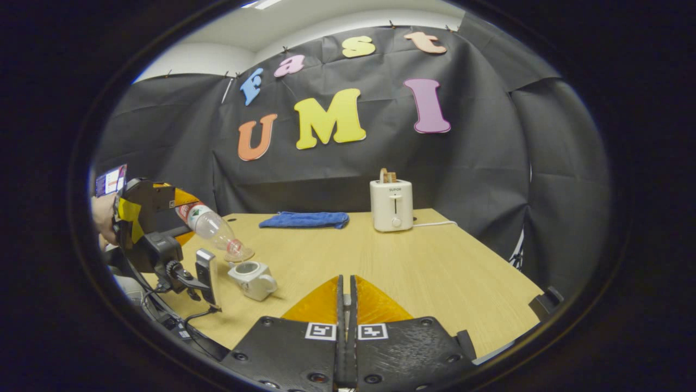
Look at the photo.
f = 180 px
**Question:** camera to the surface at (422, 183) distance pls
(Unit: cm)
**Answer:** 67.5 cm

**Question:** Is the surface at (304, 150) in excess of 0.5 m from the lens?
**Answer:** yes

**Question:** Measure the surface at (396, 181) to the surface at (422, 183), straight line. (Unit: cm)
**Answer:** 17.6 cm

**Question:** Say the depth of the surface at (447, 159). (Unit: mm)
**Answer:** 600 mm

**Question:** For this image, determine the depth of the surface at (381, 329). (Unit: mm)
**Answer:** 61 mm

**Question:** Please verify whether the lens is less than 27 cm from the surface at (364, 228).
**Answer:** no

